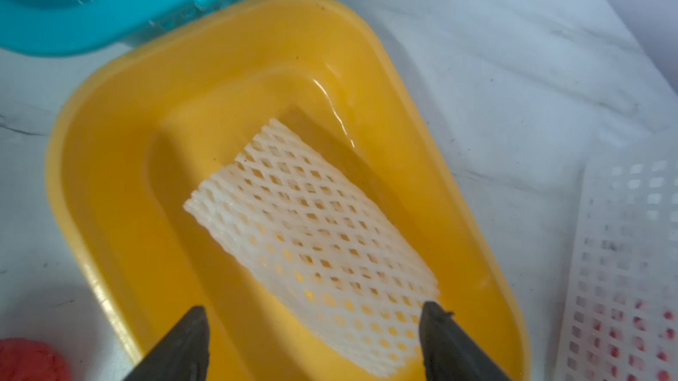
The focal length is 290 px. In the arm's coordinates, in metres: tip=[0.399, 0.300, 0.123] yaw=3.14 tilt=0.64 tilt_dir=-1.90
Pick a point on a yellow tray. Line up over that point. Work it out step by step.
Yellow tray: pixel (92, 171)
Going straight down, the gripper lands at: (292, 284)
Gap right in the picture ≈ -0.092 m
Gap up in the picture ≈ 0.048 m
Picture right, in the arm's axes = (cos(yaw), sin(yaw)) = (cos(3.14), sin(3.14)) = (-1.000, 0.002)
Picture up, in the arm's axes = (-sin(yaw), cos(yaw)) = (-0.002, -1.000)
Move = gap right · picture right + gap up · picture up = -0.092 · (-1.000, 0.002) + 0.048 · (-0.002, -1.000) = (0.092, -0.048) m
Goal = tip + move = (0.399, 0.300) + (0.092, -0.048) = (0.491, 0.252) m
Length of the move = √(0.092² + (-0.048)²) = 0.104 m
Lined up already (within 0.02 m)? 0.104 ≥ 0.02, so no
